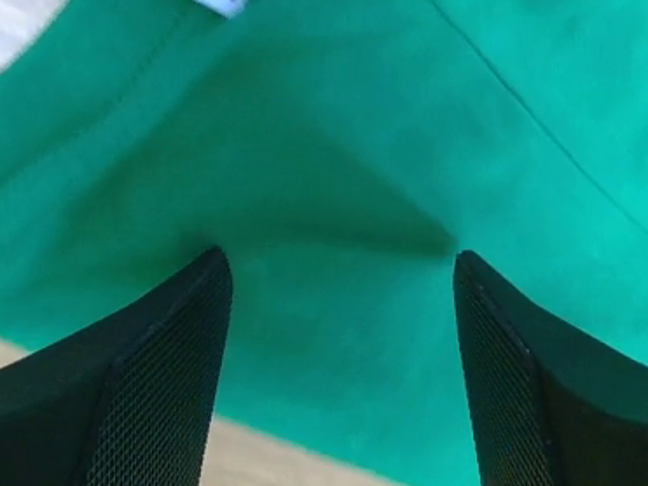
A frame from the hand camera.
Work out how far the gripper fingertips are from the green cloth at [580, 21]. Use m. About 0.073 m
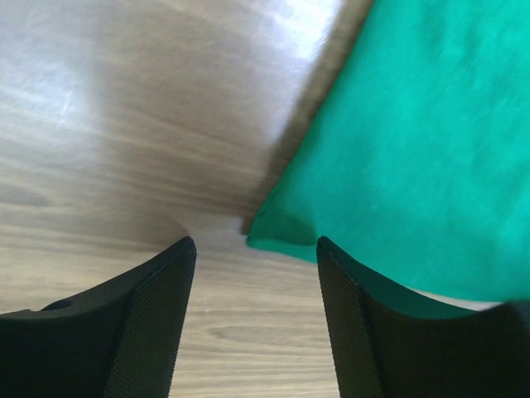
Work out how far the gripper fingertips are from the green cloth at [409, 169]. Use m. About 0.081 m
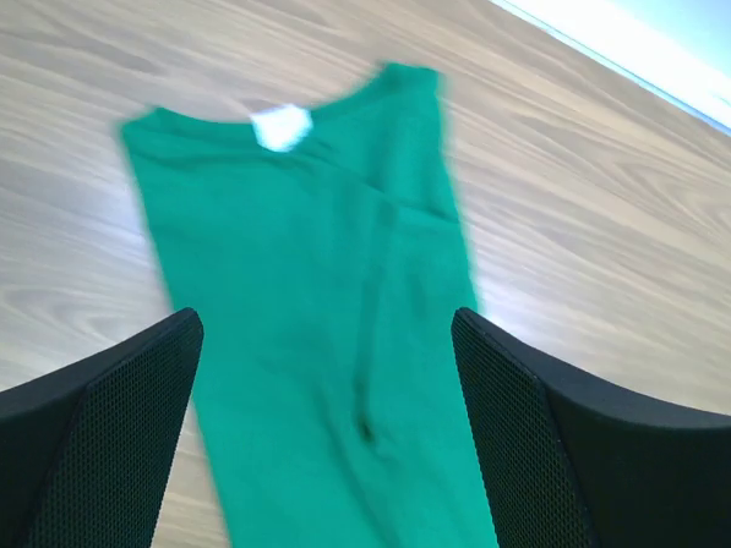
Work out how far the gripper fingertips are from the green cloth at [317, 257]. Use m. About 0.178 m
